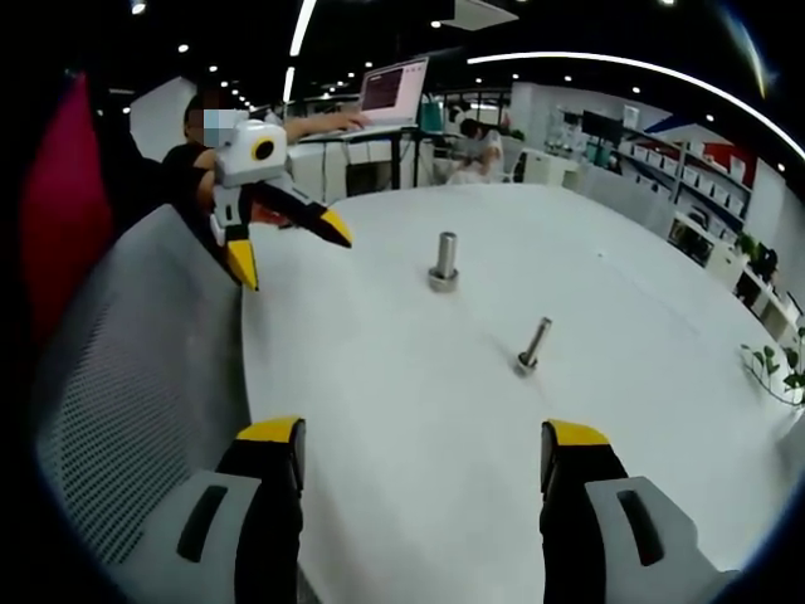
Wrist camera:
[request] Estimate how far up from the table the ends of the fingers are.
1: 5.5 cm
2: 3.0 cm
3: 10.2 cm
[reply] 1
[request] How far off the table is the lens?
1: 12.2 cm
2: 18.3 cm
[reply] 2
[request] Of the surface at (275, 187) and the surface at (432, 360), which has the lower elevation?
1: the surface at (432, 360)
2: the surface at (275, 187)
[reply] 1
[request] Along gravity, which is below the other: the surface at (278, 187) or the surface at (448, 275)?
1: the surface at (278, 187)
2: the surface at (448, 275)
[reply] 2
